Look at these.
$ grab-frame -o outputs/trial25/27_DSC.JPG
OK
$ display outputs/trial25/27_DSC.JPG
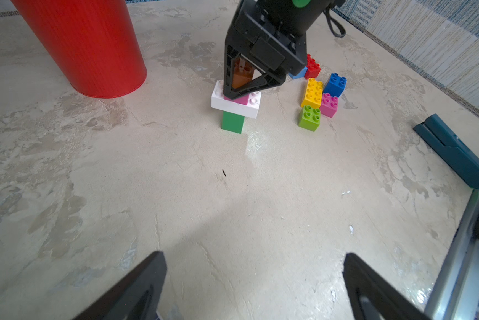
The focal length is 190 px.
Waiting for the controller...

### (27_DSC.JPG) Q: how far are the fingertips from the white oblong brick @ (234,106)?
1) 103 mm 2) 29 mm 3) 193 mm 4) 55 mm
3) 193 mm

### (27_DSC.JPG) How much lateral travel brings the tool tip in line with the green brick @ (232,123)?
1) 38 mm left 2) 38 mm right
1) 38 mm left

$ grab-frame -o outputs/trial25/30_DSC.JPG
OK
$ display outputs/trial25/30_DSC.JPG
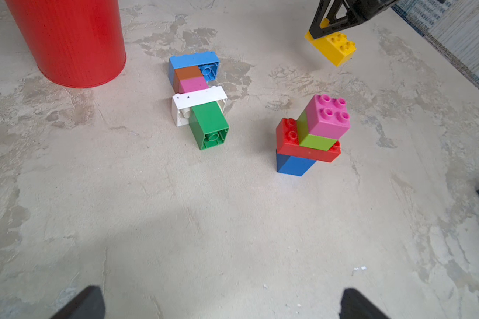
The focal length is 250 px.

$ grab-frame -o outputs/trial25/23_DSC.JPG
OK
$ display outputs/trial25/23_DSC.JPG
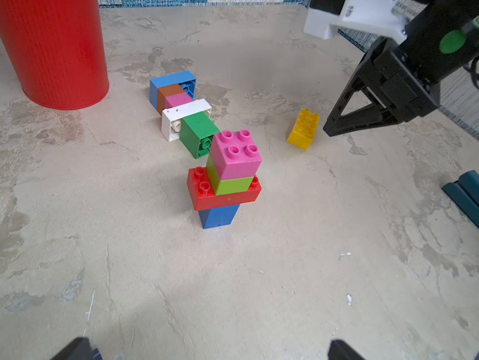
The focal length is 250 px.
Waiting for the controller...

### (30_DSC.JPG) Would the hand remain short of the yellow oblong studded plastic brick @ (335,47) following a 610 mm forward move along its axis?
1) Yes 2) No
2) No

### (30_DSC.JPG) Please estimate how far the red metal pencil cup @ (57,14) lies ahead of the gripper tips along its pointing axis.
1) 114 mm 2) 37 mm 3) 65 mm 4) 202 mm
4) 202 mm

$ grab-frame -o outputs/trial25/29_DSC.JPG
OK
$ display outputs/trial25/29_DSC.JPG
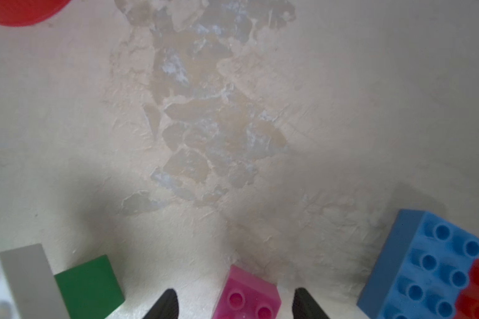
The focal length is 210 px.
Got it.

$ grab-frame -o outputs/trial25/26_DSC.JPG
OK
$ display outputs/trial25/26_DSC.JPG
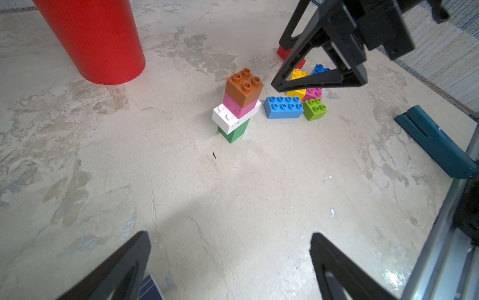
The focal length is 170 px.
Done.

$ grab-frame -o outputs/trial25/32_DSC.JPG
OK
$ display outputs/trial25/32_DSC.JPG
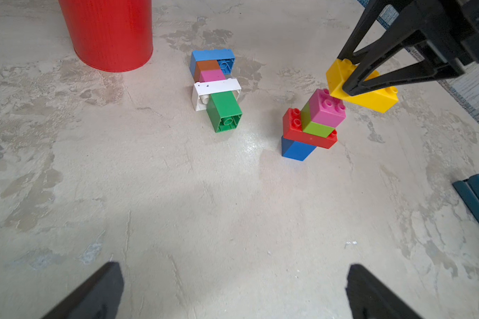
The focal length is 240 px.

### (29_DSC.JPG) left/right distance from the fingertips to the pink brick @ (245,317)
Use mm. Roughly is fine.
5 mm right

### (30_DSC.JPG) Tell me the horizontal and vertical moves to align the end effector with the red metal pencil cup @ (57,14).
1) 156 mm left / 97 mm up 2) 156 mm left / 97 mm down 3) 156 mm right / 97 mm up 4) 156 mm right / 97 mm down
1) 156 mm left / 97 mm up

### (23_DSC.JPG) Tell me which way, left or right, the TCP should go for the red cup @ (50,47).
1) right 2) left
2) left

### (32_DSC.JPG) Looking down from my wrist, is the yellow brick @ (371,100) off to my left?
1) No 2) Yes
1) No

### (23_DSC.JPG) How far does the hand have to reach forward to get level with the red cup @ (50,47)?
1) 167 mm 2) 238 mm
2) 238 mm

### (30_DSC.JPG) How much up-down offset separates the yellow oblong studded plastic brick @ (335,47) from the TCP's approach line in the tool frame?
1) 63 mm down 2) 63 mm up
2) 63 mm up

